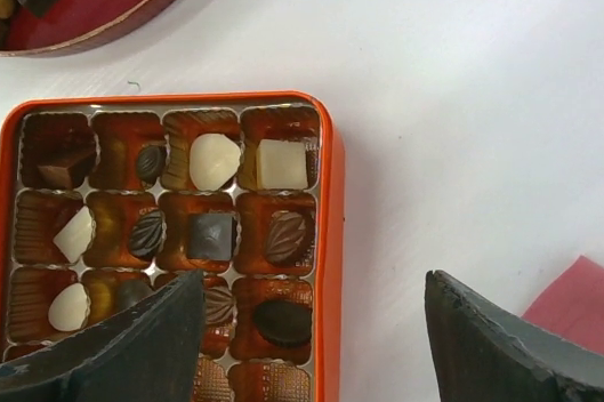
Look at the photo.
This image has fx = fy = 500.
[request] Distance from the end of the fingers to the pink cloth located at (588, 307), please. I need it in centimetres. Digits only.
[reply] 18.3
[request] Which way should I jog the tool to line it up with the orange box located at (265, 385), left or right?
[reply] left
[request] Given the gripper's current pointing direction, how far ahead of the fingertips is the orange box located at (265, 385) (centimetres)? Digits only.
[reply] 2.2
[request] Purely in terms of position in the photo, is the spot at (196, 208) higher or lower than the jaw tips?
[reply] higher
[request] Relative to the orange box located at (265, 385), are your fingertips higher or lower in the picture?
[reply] higher
